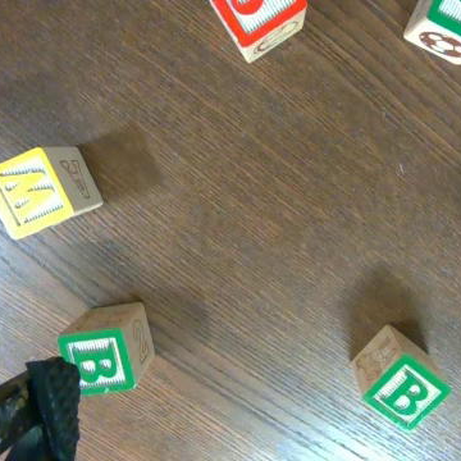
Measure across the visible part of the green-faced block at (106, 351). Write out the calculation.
Actual span ≈ 4.0 cm
Opposite edges: (99, 309), (114, 391)
Span in pixels = √((114 - 99)² + (391 - 309)²) = 83 px
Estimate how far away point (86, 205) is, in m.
0.182
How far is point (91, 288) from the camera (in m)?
0.209
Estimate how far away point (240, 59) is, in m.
0.188
